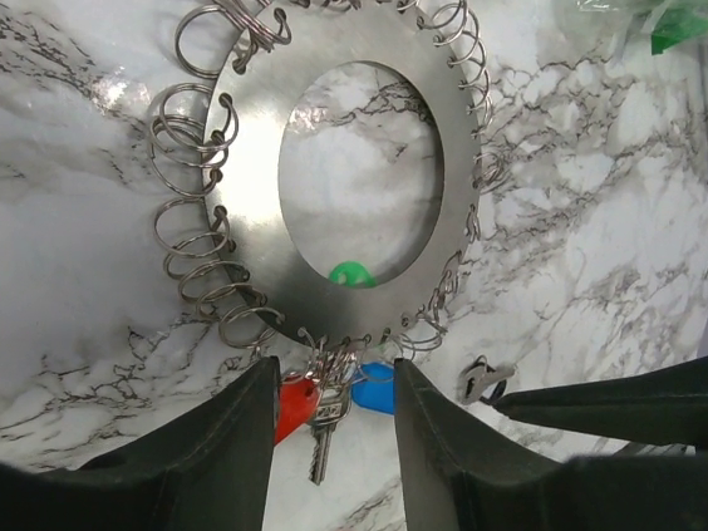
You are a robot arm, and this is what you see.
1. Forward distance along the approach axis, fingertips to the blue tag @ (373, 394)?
Around 3.8 cm
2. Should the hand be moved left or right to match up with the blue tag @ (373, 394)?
Right
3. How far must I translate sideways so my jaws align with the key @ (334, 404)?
Left by 0.4 cm
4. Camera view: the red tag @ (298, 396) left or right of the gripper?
Left
